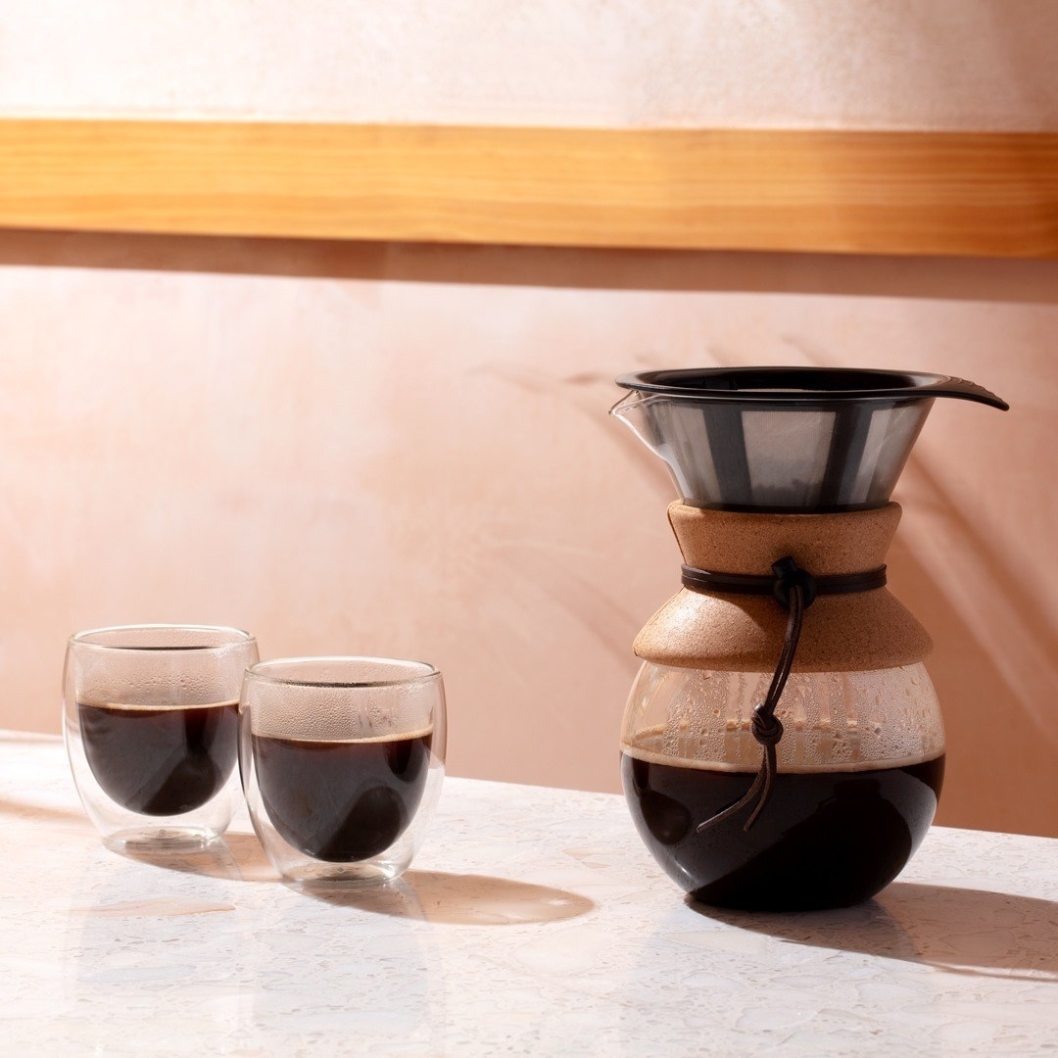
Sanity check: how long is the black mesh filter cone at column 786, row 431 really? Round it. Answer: 14 cm
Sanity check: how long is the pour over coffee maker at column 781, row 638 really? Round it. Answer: 20 cm
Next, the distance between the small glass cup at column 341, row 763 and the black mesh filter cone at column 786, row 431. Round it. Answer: 21 cm
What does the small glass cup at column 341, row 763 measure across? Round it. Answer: 8 cm
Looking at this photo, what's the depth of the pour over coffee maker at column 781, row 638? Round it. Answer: 81 cm
